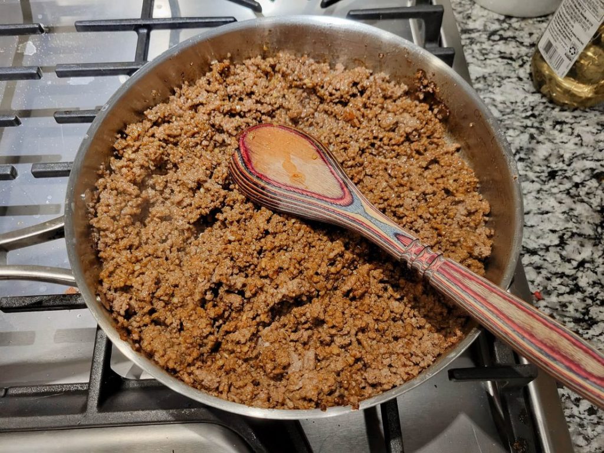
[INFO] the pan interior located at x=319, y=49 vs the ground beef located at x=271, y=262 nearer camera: The ground beef.
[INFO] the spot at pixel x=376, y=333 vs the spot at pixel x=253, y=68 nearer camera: The spot at pixel x=376, y=333.
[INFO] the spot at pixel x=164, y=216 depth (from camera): 0.392 m.
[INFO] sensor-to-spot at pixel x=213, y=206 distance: 0.390 m.
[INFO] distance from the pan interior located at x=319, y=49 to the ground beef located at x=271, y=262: 0.172 m.
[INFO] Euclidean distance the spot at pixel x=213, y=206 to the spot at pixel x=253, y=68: 0.115 m.
